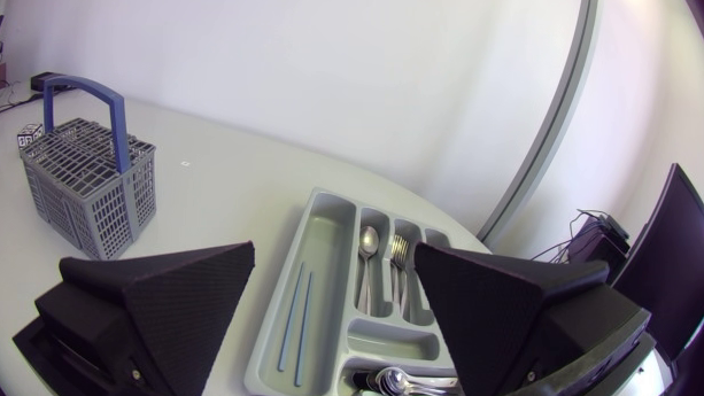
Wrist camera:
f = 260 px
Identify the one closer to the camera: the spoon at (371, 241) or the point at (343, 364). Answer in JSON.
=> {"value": "point at (343, 364)"}
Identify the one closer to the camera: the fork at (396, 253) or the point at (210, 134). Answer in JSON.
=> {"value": "fork at (396, 253)"}
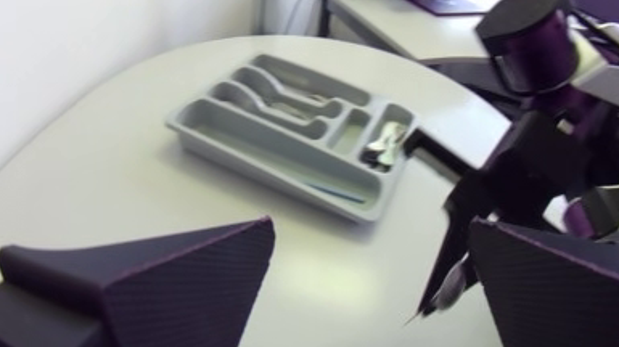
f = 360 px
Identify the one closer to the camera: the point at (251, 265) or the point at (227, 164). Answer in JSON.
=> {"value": "point at (251, 265)"}
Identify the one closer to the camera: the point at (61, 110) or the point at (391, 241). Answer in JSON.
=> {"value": "point at (391, 241)"}
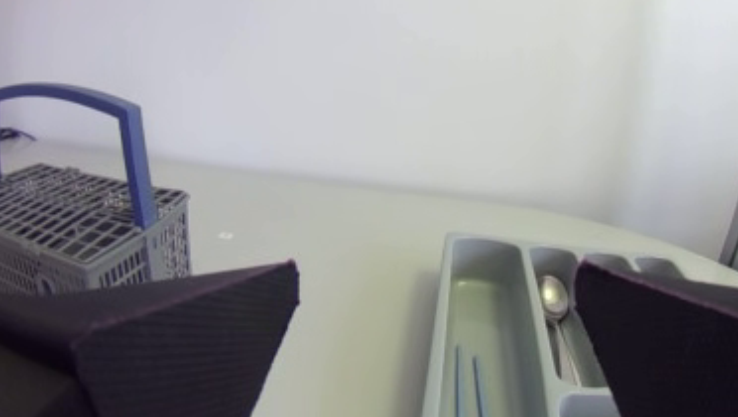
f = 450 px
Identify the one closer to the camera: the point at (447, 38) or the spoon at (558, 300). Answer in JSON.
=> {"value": "spoon at (558, 300)"}
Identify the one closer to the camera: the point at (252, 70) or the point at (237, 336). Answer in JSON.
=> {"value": "point at (237, 336)"}
